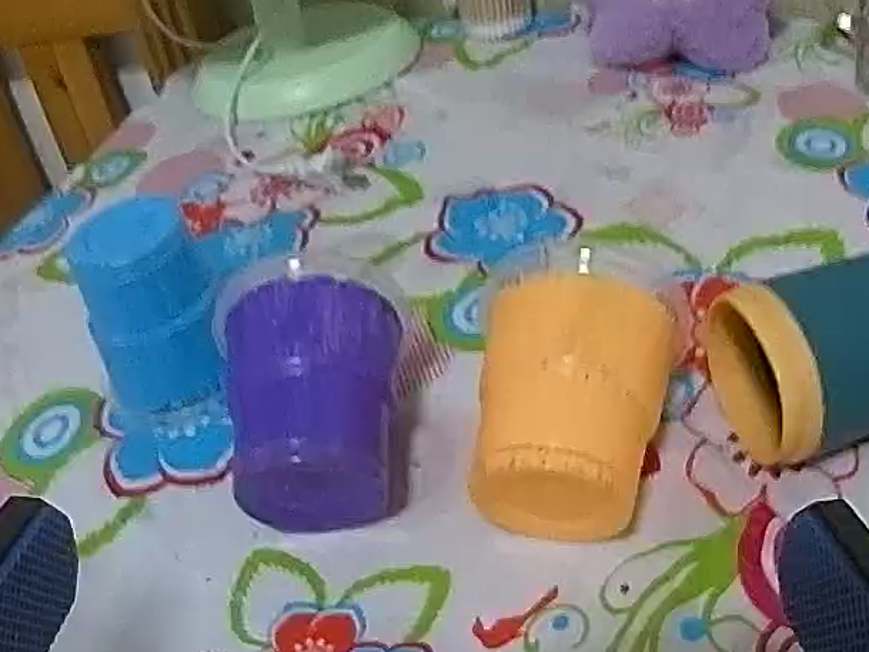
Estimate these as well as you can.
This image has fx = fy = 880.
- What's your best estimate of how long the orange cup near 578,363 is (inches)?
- approx. 3.5 inches
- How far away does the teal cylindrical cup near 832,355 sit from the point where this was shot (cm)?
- approx. 25.9 centimetres
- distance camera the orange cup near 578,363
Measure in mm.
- approx. 269 millimetres
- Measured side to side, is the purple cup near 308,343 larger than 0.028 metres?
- yes
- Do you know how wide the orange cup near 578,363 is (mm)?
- approx. 59 millimetres
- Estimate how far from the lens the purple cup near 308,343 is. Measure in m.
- approx. 0.294 metres
